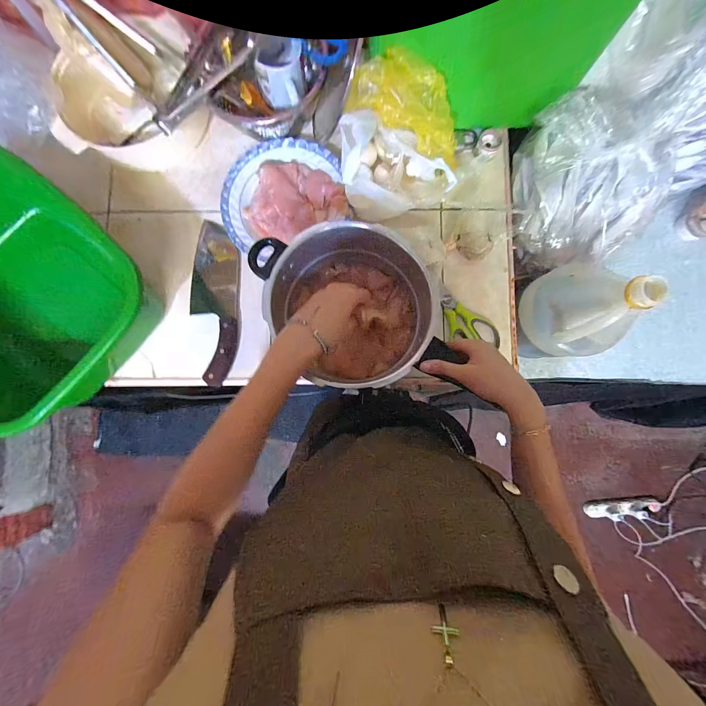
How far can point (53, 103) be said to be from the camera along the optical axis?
18.53 inches

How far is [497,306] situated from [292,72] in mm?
489

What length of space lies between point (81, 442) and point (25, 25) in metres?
1.45

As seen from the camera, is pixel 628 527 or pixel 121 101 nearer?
pixel 121 101

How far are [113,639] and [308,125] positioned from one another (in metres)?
0.68

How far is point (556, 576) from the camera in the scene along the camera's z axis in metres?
0.18

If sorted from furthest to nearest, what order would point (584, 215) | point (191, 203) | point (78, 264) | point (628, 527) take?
point (628, 527)
point (78, 264)
point (191, 203)
point (584, 215)

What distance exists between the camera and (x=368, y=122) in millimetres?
371

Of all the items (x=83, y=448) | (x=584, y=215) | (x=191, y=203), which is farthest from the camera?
(x=83, y=448)

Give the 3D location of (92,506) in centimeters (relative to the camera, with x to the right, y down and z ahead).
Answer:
(-120.1, 70.8, 138.7)

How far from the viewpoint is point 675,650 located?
1.17m

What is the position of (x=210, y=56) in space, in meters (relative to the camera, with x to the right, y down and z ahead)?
(-0.217, -0.453, 0.459)

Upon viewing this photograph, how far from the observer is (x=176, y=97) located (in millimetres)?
461

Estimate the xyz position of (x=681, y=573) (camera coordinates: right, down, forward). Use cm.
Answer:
(138.6, 92.9, 126.8)

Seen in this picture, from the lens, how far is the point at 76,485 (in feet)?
4.39

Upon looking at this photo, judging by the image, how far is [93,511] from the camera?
4.572 ft

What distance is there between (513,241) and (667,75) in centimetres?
28.3

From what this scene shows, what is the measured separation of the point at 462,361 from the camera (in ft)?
1.26

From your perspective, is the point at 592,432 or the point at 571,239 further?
the point at 592,432

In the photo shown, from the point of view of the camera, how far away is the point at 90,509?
1385 mm

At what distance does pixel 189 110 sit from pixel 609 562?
2.04 m

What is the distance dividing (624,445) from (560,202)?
132.1 centimetres

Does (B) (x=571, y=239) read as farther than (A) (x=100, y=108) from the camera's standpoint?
No
